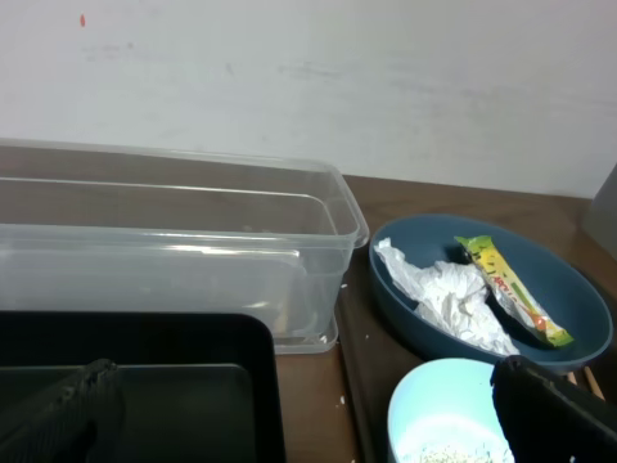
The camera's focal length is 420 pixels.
Operator: closest to cam between point <612, 21> and point <172, 167>?
Robot: Point <172, 167>.
Operator: For this image, determine the depth of the black tray at pixel <175, 399>. [millimetres]
Not visible? Then just say 'unknown'.
Robot: 266 mm.
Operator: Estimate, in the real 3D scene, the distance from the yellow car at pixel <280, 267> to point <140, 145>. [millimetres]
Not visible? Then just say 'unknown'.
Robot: unknown
